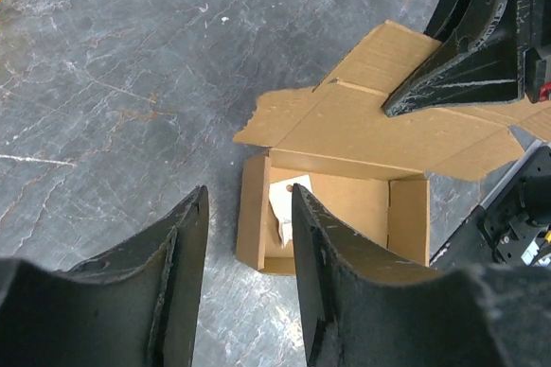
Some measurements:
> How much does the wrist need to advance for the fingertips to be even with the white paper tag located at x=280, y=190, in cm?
Approximately 11.8cm.
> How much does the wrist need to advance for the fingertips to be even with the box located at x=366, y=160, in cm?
Approximately 12.6cm.
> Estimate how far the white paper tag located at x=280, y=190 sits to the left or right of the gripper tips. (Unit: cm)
2.9cm to the right.
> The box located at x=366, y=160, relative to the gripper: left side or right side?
Right.
